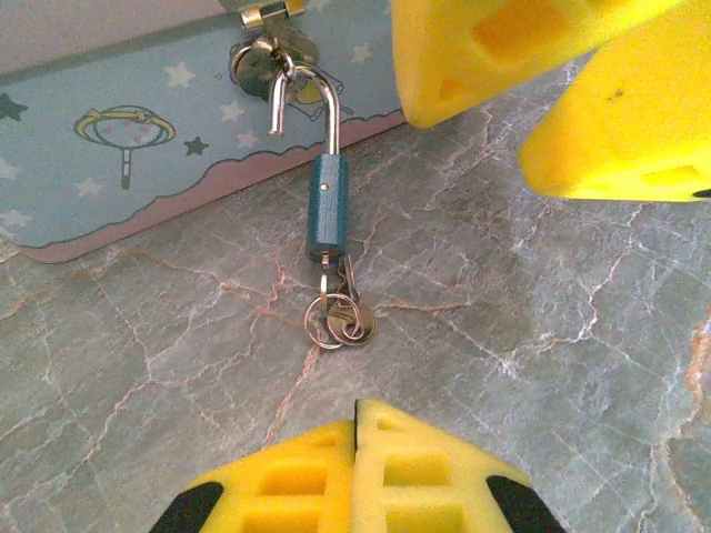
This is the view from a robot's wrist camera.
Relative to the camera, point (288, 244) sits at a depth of 0.135 meters.
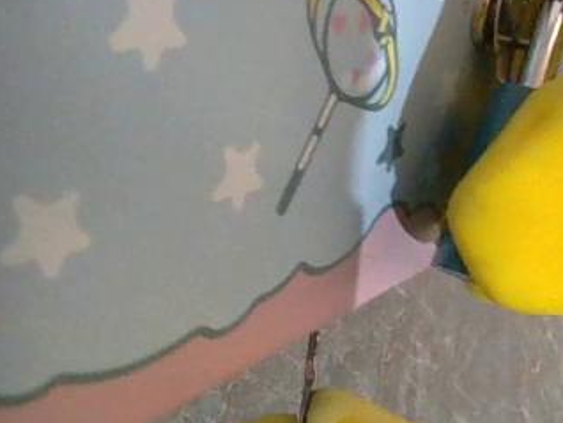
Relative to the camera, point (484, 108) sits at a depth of 0.097 meters.
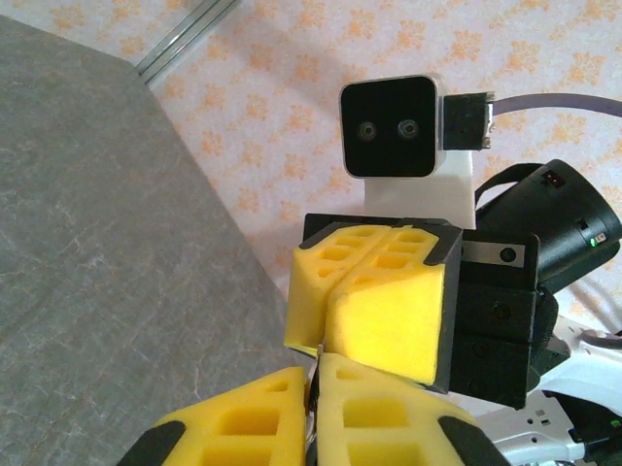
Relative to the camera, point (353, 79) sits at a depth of 0.706 meters.
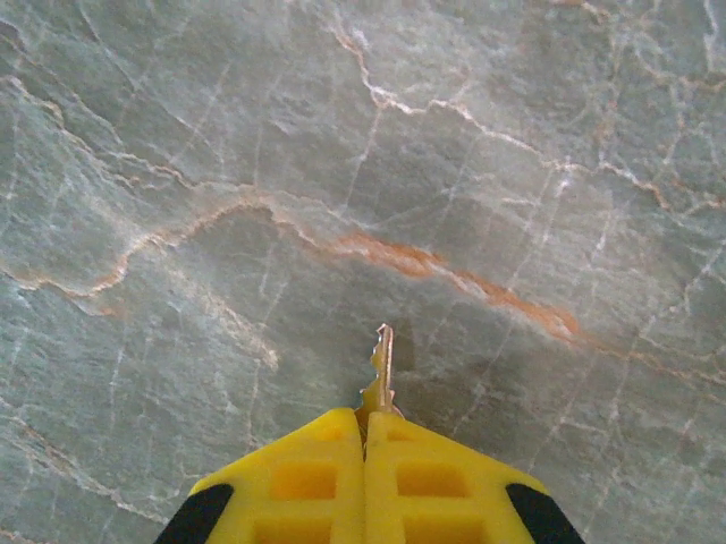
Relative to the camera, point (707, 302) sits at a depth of 0.089 meters.
